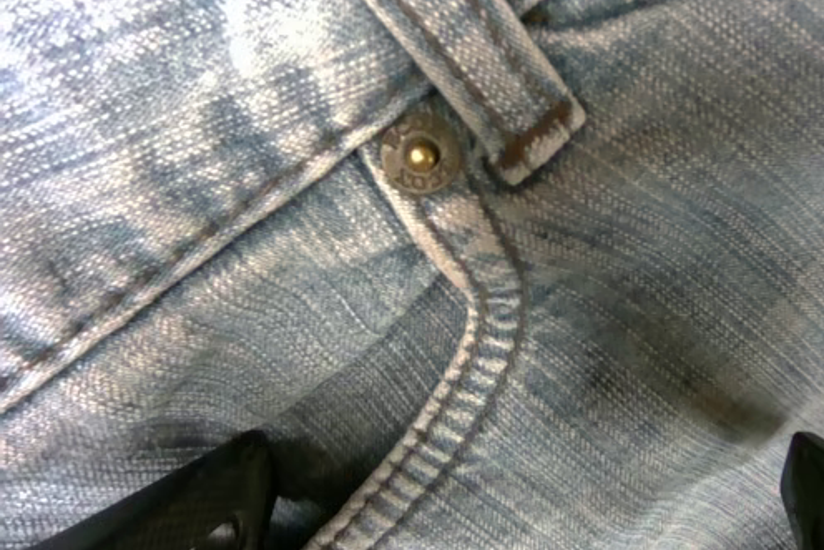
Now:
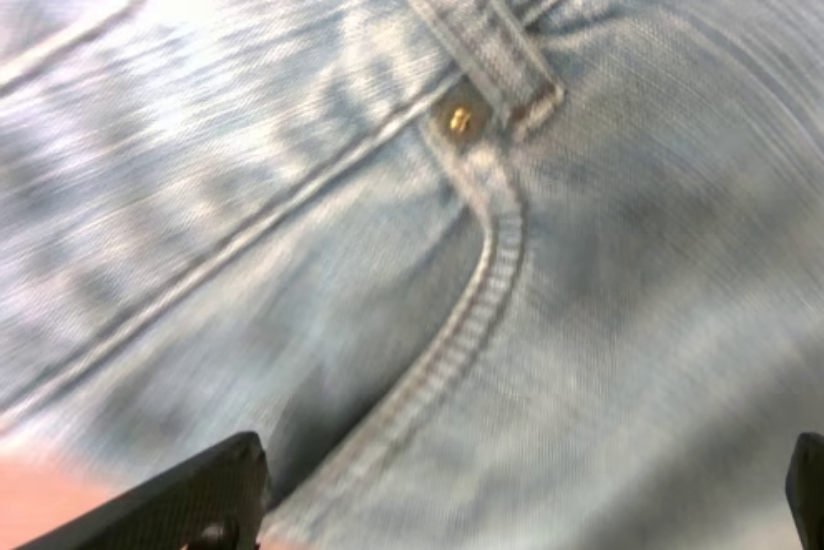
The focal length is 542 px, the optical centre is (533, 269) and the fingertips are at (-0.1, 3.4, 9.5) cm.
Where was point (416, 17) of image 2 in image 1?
out of view
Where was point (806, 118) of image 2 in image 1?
out of view
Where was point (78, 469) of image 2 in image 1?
out of view
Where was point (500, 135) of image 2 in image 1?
[487, 175]
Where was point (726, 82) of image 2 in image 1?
out of view
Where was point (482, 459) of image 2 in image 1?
out of view
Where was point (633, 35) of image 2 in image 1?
[695, 25]
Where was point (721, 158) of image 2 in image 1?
[810, 205]
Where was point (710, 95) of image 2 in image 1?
[804, 117]
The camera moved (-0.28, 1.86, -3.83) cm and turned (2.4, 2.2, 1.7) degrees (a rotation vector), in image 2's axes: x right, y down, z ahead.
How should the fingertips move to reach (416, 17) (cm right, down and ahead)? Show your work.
Match in image 1: out of view, so can't triangulate
Depth by eye ≈ 10.2 cm
Right of the camera = (x − centre x) × depth / focal length = (416 − 533) × 10.2 / 542 = -2.2 cm
Down from the camera = (y − centre y) × depth / focal length = (17 − 269) × 10.2 / 542 = -4.7 cm
From the fingertips = (right, down, depth) − fingertips = (-2.2, -4.7, 10.2) − (-0.1, 3.4, 9.5) = (-2.1, -8.1, 0.7) cm
Between the fingers? no
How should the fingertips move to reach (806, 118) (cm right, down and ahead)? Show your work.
Match in image 1: out of view, so can't triangulate
Depth by eye ≈ 13.1 cm
Right of the camera = (x − centre x) × depth / focal length = (806 − 533) × 13.1 / 542 = 6.6 cm
Down from the camera = (y − centre y) × depth / focal length = (118 − 269) × 13.1 / 542 = -3.6 cm
From the fingertips = (right, down, depth) − fingertips = (6.6, -3.6, 13.1) − (-0.1, 3.4, 9.5) = (6.7, -7.0, 3.6) cm
Between the fingers? no
